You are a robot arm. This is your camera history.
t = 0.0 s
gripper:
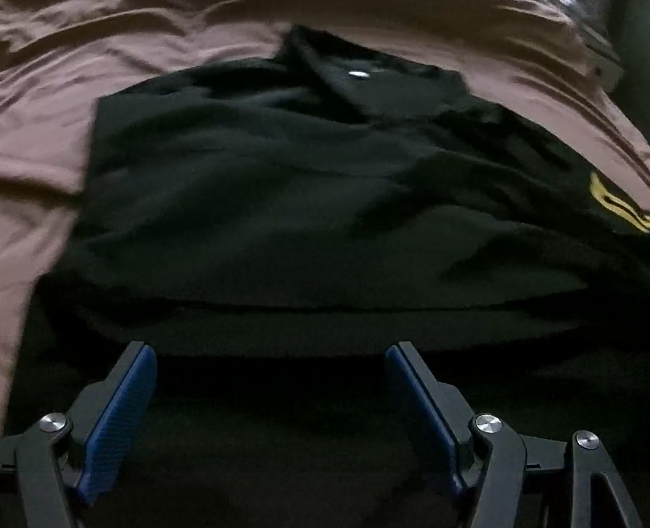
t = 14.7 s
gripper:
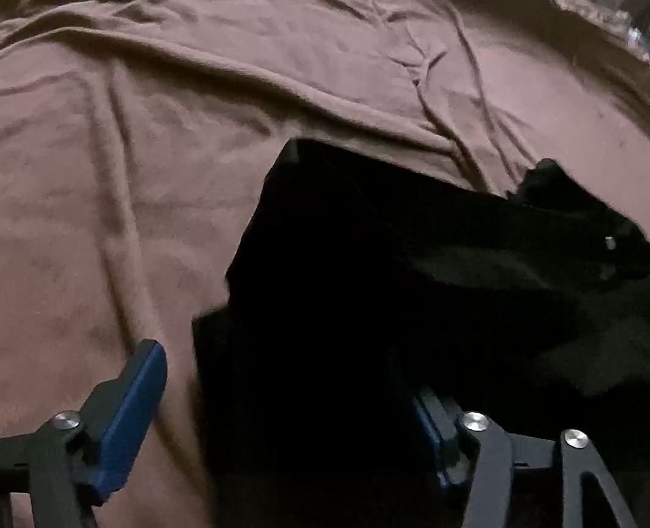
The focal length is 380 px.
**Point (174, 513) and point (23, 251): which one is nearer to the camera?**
point (174, 513)

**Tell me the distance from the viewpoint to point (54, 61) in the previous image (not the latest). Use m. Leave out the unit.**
0.341

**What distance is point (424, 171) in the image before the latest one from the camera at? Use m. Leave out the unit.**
0.312

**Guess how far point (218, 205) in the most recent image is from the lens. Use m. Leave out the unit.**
0.193

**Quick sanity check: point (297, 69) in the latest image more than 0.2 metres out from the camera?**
yes

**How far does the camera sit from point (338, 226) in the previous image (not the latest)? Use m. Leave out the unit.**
0.265

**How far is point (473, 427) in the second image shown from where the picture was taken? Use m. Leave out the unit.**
0.077

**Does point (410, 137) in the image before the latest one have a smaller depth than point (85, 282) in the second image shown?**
no

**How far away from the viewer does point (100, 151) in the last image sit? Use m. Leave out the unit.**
0.185

